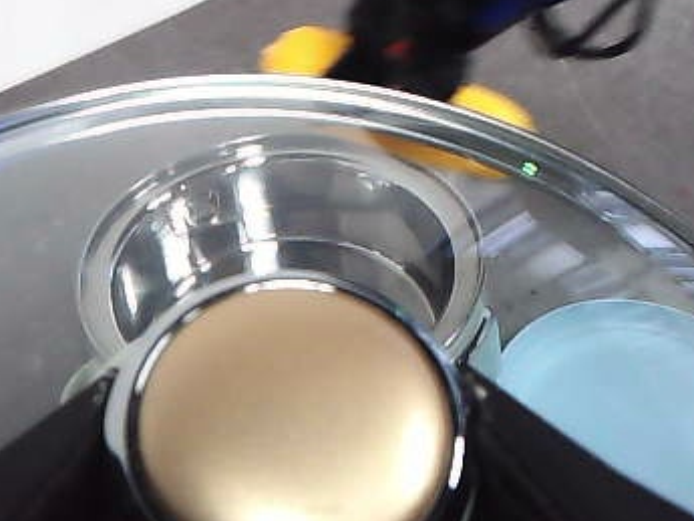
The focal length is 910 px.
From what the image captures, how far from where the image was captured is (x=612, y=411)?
18.0 centimetres

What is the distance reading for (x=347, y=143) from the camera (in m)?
0.187

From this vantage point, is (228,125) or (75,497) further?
(228,125)

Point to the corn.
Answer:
[489,105]

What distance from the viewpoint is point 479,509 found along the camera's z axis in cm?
11.2

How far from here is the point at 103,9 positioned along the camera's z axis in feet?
3.038

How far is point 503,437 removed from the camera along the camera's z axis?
10.7 cm

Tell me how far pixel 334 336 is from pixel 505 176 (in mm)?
92

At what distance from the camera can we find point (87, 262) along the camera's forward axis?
0.563ft

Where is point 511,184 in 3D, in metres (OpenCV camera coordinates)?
(0.034, -0.016, 0.189)

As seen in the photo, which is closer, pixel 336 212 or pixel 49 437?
pixel 49 437

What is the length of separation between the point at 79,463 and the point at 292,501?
0.025 m

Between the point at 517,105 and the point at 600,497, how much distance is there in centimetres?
75.9

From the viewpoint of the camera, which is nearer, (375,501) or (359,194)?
(375,501)

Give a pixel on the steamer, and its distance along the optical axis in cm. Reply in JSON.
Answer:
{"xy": [274, 230], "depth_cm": 18.5}

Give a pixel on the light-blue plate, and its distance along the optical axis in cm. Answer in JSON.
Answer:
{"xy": [656, 413], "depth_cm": 17.6}

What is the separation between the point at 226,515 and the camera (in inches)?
3.67

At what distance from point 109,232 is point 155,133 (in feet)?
0.075

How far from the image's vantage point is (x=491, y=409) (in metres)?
0.114

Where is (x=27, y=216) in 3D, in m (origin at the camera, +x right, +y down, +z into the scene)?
(-0.063, -0.009, 0.175)
